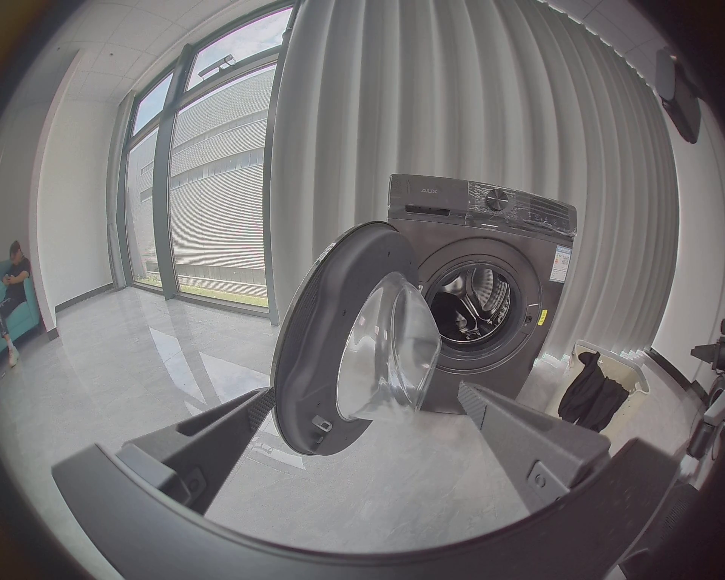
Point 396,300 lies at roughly 13in from the camera.
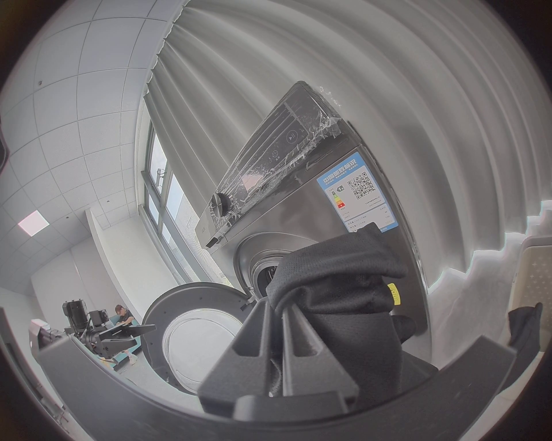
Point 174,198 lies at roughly 83in from the camera.
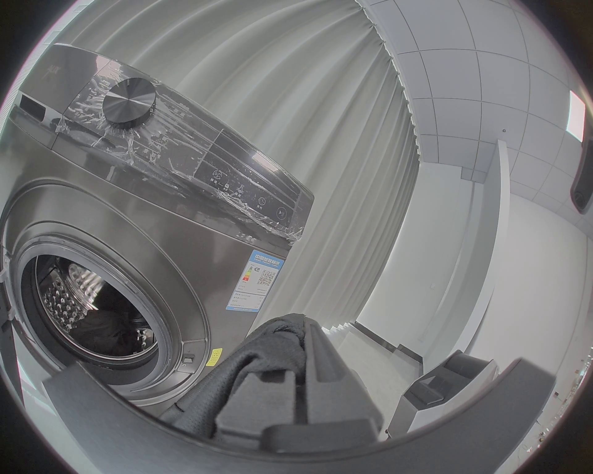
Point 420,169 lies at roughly 87in from the camera.
